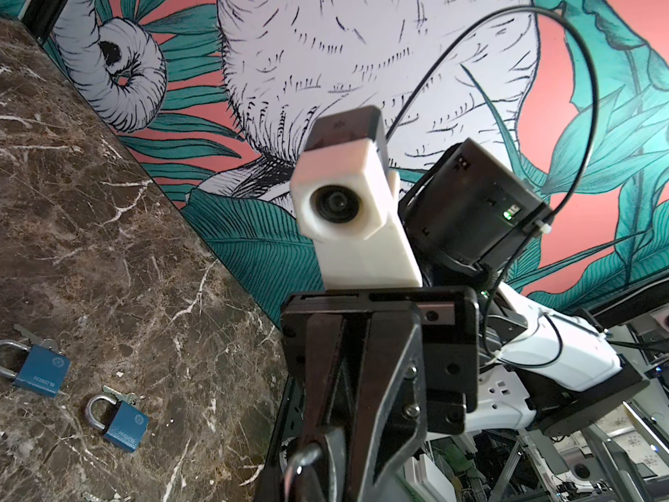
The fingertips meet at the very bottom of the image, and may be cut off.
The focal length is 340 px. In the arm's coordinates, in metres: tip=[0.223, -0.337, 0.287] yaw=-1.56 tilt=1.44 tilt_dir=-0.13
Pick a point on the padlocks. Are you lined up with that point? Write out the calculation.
Padlocks: at (41, 367)
Where the gripper would land if lowered vertically: below the image
Offset right in the image ~ -0.044 m
Offset up in the image ~ 0.165 m
Image right, in the arm's axes = (cos(yaw), sin(yaw)) = (cos(-1.56), sin(-1.56)) = (0.011, -1.000)
Image up, in the arm's axes = (-sin(yaw), cos(yaw)) = (1.000, 0.011)
Move = offset right * image right + offset up * image up = -0.044 * (0.011, -1.000) + 0.165 * (1.000, 0.011) = (0.165, 0.046) m
Goal = tip + move = (0.223, -0.337) + (0.165, 0.046) = (0.388, -0.291) m
Distance to move = sqrt(0.165**2 + 0.046**2) = 0.171 m
Lined up (within 0.02 m)? 0.171 >= 0.02, so no
